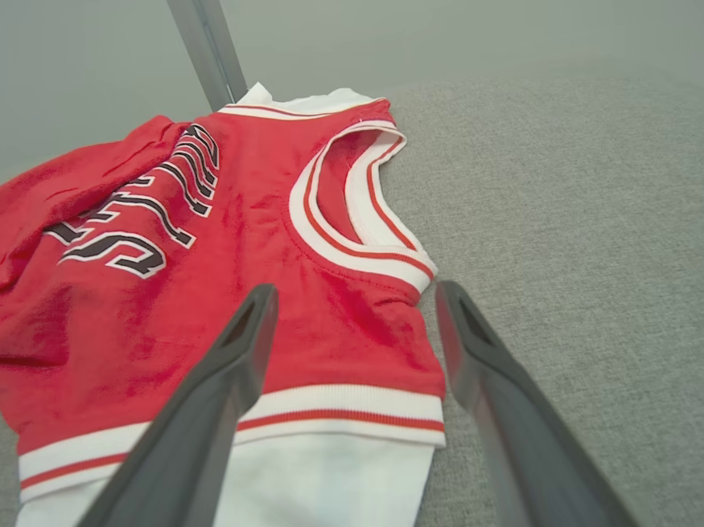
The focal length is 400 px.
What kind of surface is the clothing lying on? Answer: Grey woven fabric
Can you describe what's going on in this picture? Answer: A red sleeveless top with white and red striped trim and dark lettering lies on a grey fabric surface, with some white cloth showing beneath it. Two dark gripper fingers reach in from the bottom, one over the garment and one close to its edge. Behind it all is a plain, pale grey-green background with a grey strip running up it.
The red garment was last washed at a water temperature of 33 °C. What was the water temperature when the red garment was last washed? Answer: 33 °C
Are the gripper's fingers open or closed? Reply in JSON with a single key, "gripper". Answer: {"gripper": "open"}
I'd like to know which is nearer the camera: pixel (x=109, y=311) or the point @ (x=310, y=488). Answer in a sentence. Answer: Between pixel (x=109, y=311) and the point @ (x=310, y=488), the one closer to the camera is the point @ (x=310, y=488).
